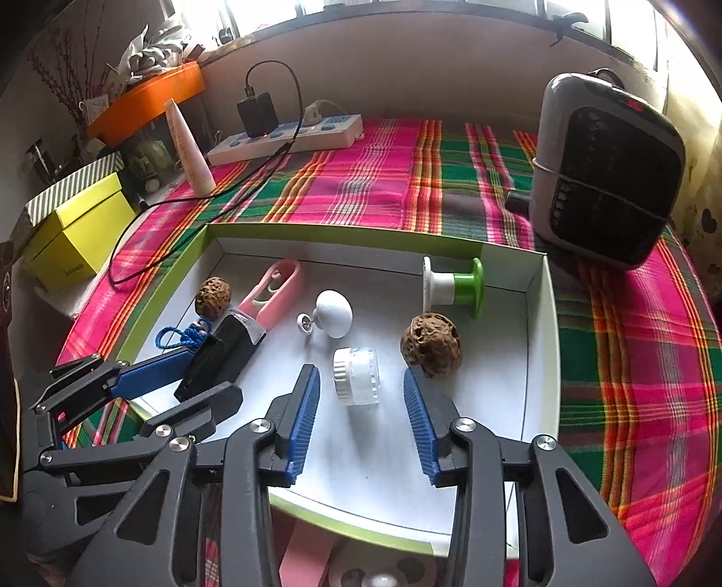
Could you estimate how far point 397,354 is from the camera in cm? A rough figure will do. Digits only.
14

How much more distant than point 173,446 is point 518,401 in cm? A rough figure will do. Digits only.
6

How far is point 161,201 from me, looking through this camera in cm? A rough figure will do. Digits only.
35

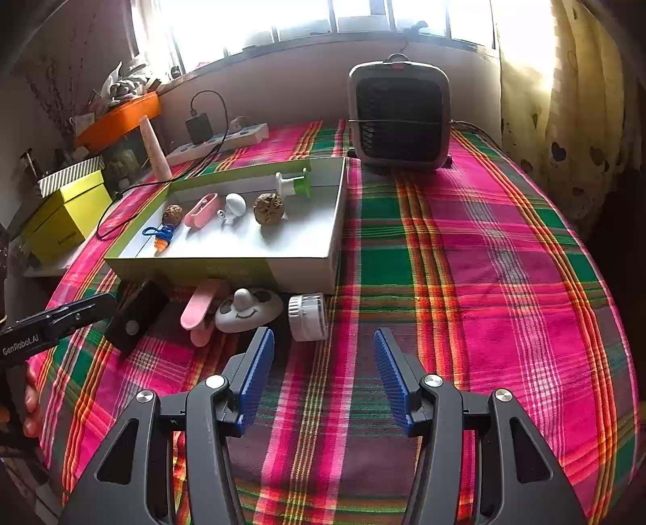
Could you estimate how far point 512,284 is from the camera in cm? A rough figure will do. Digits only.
14

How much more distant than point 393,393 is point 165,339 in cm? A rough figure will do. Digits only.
8

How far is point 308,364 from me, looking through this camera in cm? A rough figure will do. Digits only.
14

